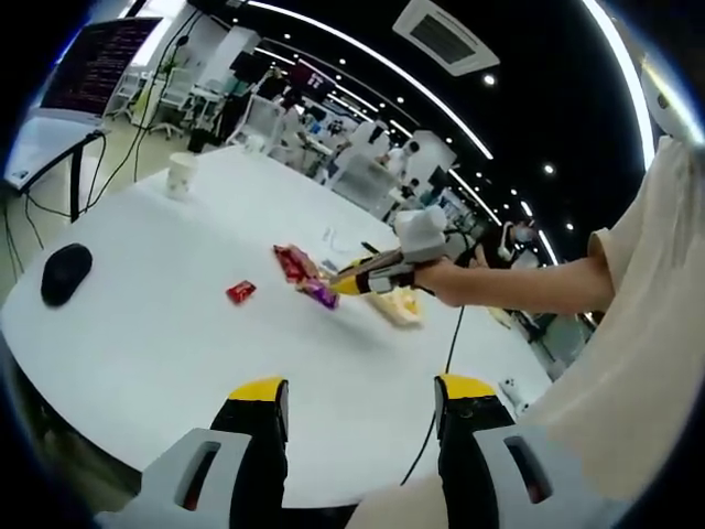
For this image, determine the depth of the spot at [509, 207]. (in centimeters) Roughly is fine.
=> The camera is 470 cm from the spot at [509, 207].
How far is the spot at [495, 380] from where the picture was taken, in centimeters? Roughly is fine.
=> 60 cm or so.
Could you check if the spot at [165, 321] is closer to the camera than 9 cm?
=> no
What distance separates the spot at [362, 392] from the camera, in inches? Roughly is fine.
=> I'd estimate 12 in.
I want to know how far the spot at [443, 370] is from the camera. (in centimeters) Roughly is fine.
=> The depth is 48 cm.
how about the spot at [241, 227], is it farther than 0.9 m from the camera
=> no
